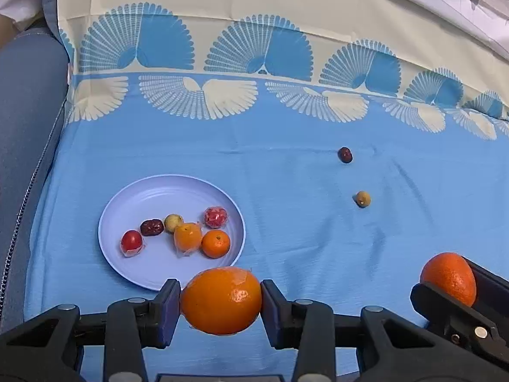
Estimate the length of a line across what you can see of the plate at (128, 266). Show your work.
True size ≈ 19.7 cm
Edge pixels: (105, 258), (232, 200)
Size in pixels = √((232 - 105)² + (258 - 200)²) = 140 px
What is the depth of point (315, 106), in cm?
71.6
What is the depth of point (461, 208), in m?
0.545
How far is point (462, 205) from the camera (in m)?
0.552
